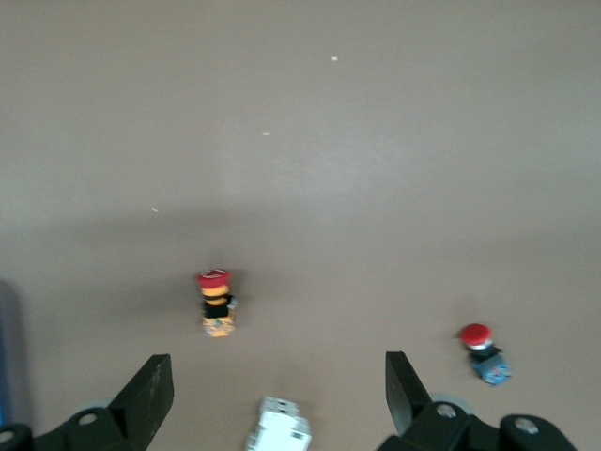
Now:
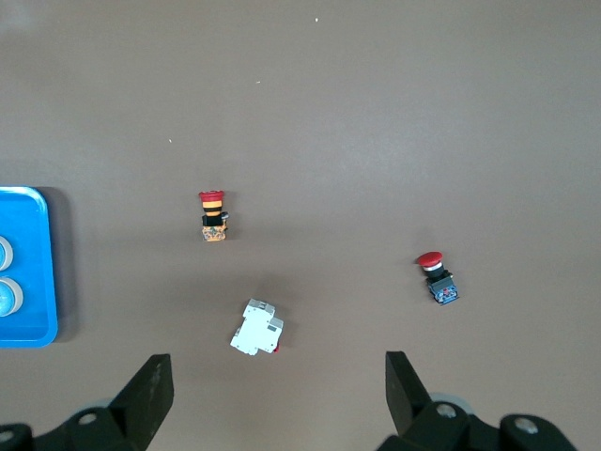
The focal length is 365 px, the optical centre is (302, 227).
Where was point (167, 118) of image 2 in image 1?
[150, 182]
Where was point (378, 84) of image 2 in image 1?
[409, 134]
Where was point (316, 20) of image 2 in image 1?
[334, 58]
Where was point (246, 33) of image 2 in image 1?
[248, 75]
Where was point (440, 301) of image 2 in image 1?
[489, 381]
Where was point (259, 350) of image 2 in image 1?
out of view
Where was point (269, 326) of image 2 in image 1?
[293, 433]
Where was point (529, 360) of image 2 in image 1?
[582, 434]
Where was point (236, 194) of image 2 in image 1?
[243, 273]
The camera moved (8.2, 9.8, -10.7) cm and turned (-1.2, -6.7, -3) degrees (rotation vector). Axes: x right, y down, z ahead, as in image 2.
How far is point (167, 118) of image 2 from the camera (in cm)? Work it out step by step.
Same point in image 1: (150, 182)
Lens distortion: small
Without the rotation = (150, 182) rotated by (1.2, 6.7, 3) degrees = (200, 170)
Disparity in y = 170 - 118 = 52 px
Pixels from centre = 170 - 227 = -57 px
Depth = (focal length · move down - pixels from centre · move ahead) / disparity = (365 · 9.8 - (-57) · (-10.7)) / 52 = (3577 - 609.9) / 52 = 2967.1 / 52 = 57.1 cm
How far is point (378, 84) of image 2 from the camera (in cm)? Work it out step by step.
Same point in image 1: (409, 134)
Lens distortion: small
Without the rotation = (409, 134) rotated by (1.2, 6.7, 3) degrees = (463, 129)
Disparity in x = 463 - 378 = 85 px
Pixels from centre = 463 - 302 = 161 px
Depth = (focal length · move right - pixels from centre · move ahead) / disparity = (365 · 8.2 - 161 · (-10.7)) / 85 = (2993 - (-1722.7)) / 85 = 4715.7 / 85 = 55.5 cm
